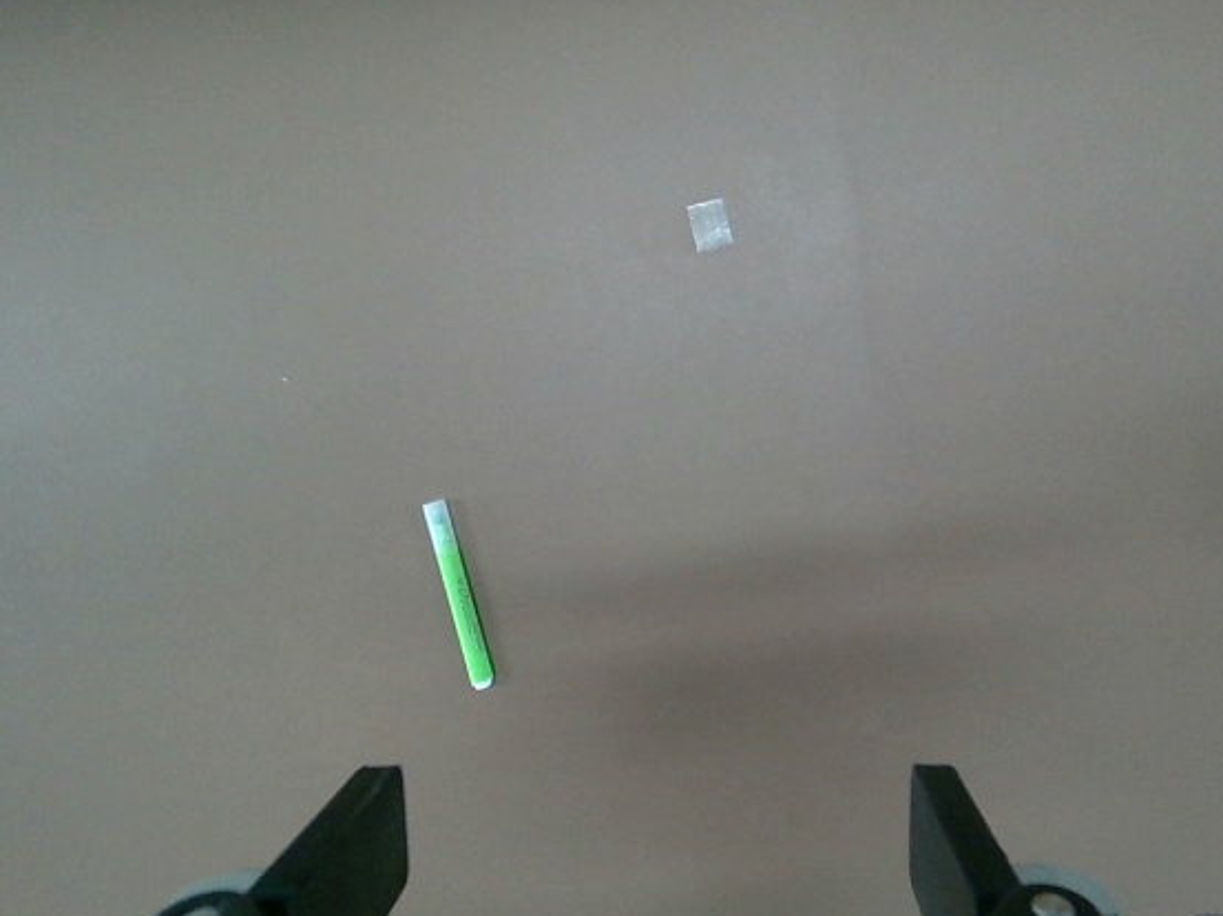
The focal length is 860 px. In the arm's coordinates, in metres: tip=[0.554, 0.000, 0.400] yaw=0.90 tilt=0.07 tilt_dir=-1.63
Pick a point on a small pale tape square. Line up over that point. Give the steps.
Small pale tape square: pixel (711, 224)
Going straight down, the gripper lands at: (735, 475)
Offset right in the picture ≈ -0.014 m
Offset up in the picture ≈ 0.162 m
Picture right, in the arm's axes = (cos(yaw), sin(yaw)) = (cos(0.90), sin(0.90)) = (0.622, 0.783)
Picture up, in the arm's axes = (-sin(yaw), cos(yaw)) = (-0.783, 0.622)
Move = offset right * picture right + offset up * picture up = -0.014 * (0.622, 0.783) + 0.162 * (-0.783, 0.622) = (-0.136, 0.090) m
Goal = tip + move = (0.554, 0.000) + (-0.136, 0.090) = (0.418, 0.090) m
Distance to move = sqrt((-0.136)^2 + 0.090^2) = 0.163 m
Lined up before the move (within 0.02 m)? 0.163 >= 0.02, so no
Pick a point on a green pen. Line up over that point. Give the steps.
Green pen: pixel (434, 512)
Going straight down, the gripper lands at: (735, 475)
Offset right in the picture ≈ -0.202 m
Offset up in the picture ≈ -0.022 m
Picture right, in the arm's axes = (cos(yaw), sin(yaw)) = (cos(0.90), sin(0.90)) = (0.622, 0.783)
Picture up, in the arm's axes = (-sin(yaw), cos(yaw)) = (-0.783, 0.622)
Move = offset right * picture right + offset up * picture up = -0.202 * (0.622, 0.783) + (-0.022) * (-0.783, 0.622) = (-0.108, -0.172) m
Goal = tip + move = (0.554, 0.000) + (-0.108, -0.172) = (0.446, -0.172) m
Distance to move = sqrt((-0.108)^2 + (-0.172)^2) = 0.203 m
Lined up before the move (within 0.02 m)? 0.203 >= 0.02, so no
